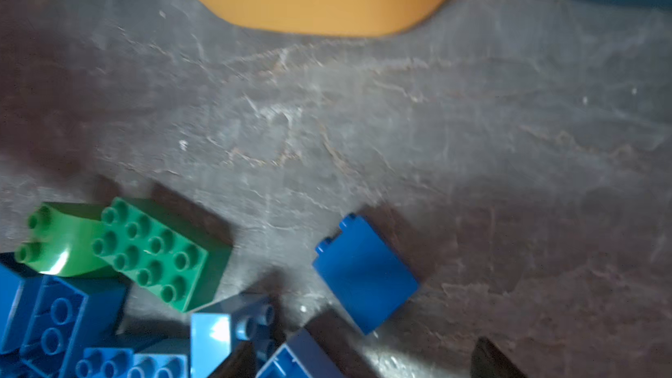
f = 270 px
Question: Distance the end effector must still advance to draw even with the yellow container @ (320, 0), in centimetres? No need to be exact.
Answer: 7 centimetres

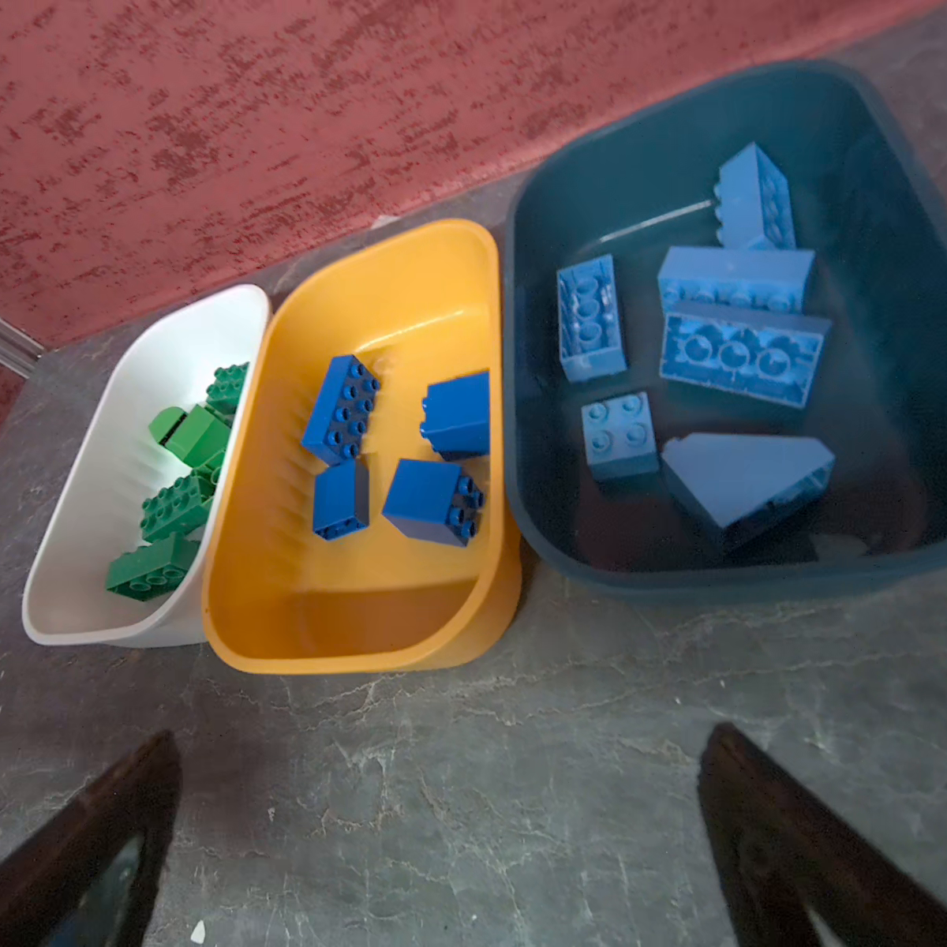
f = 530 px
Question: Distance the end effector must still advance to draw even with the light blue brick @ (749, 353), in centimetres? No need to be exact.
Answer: 17 centimetres

